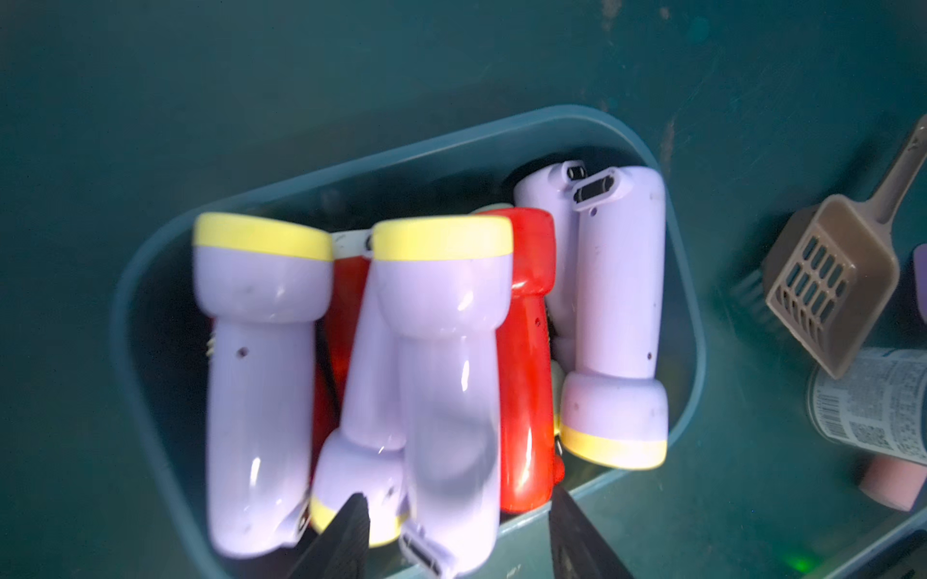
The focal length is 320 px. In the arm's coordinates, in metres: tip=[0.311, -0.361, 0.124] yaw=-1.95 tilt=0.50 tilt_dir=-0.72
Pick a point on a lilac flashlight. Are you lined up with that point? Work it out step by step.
Lilac flashlight: at (441, 375)
Going straight down, the gripper lands at: (452, 461)
Error right in the image ≈ -0.004 m
Error up in the image ≈ 0.027 m
Image right, in the arm's axes = (cos(yaw), sin(yaw)) = (cos(-1.95), sin(-1.95)) = (-0.370, -0.929)
Image up, in the arm's axes = (-sin(yaw), cos(yaw)) = (0.929, -0.370)
Move = error right * image right + error up * image up = -0.004 * (-0.370, -0.929) + 0.027 * (0.929, -0.370) = (0.027, -0.006) m
Goal = tip + move = (0.311, -0.361) + (0.027, -0.006) = (0.338, -0.367) m
Length of the move = sqrt(0.027^2 + (-0.006)^2) = 0.028 m
Lined up (within 0.02 m)? 0.028 >= 0.02, so no
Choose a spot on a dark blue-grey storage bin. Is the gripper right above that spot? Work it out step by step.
Dark blue-grey storage bin: at (150, 300)
Going straight down, the gripper lands at: (452, 461)
Error right in the image ≈ -0.114 m
Error up in the image ≈ 0.050 m
Image right, in the arm's axes = (cos(yaw), sin(yaw)) = (cos(-1.95), sin(-1.95)) = (-0.370, -0.929)
Image up, in the arm's axes = (-sin(yaw), cos(yaw)) = (0.929, -0.370)
Move = error right * image right + error up * image up = -0.114 * (-0.370, -0.929) + 0.050 * (0.929, -0.370) = (0.089, 0.087) m
Goal = tip + move = (0.311, -0.361) + (0.089, 0.087) = (0.400, -0.274) m
Length of the move = sqrt(0.089^2 + 0.087^2) = 0.124 m
Lined up (within 0.02 m)? 0.124 >= 0.02, so no
